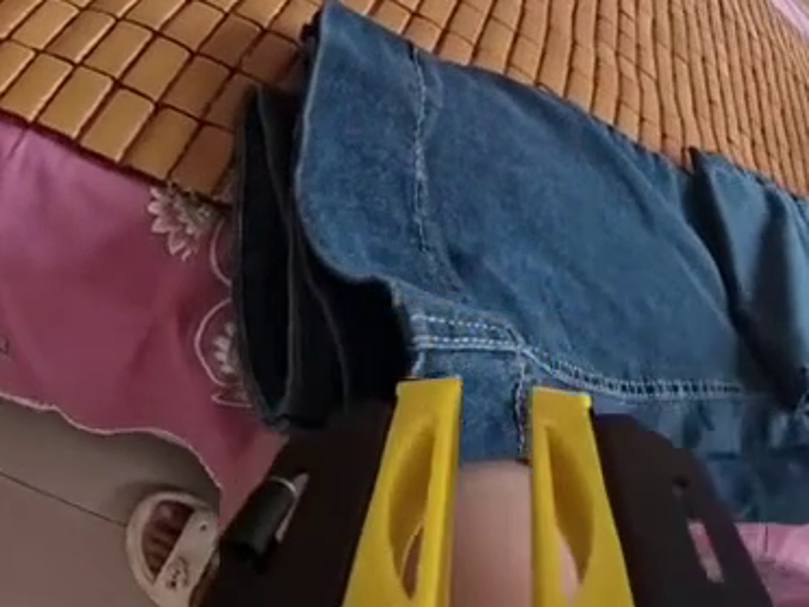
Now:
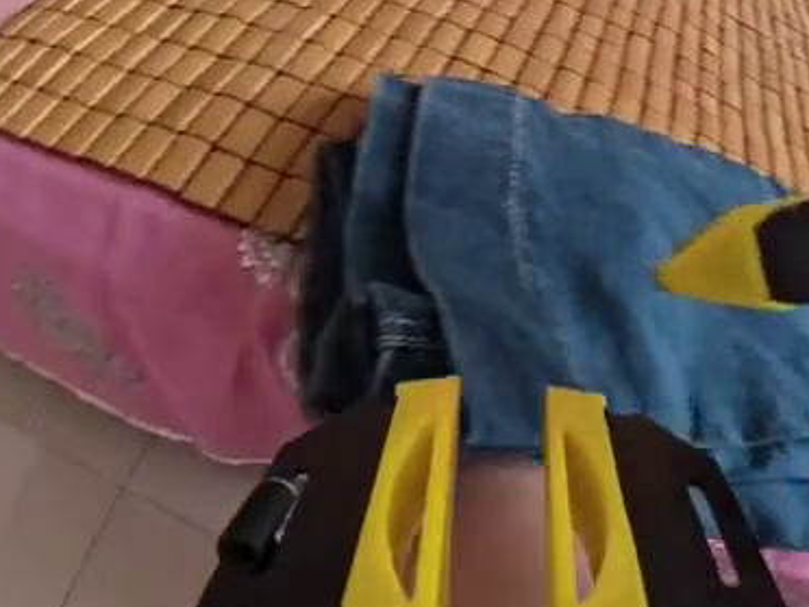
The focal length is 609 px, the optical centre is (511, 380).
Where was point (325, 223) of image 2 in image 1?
[255, 185]
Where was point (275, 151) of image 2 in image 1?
[189, 92]
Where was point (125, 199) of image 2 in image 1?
[9, 146]
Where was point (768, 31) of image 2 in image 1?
out of view
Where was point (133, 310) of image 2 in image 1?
[15, 277]
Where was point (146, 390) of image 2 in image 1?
[15, 359]
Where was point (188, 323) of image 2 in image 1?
[83, 293]
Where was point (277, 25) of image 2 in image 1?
out of view
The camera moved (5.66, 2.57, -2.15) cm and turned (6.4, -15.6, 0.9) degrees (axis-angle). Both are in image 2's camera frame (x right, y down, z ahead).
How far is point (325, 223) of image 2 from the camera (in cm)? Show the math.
Same point in image 1: (255, 185)
Lens distortion: too large to triangulate
Depth ~ 30.9 cm
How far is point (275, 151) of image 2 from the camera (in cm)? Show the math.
Same point in image 1: (189, 92)
Lens distortion: too large to triangulate
Depth ~ 33.8 cm
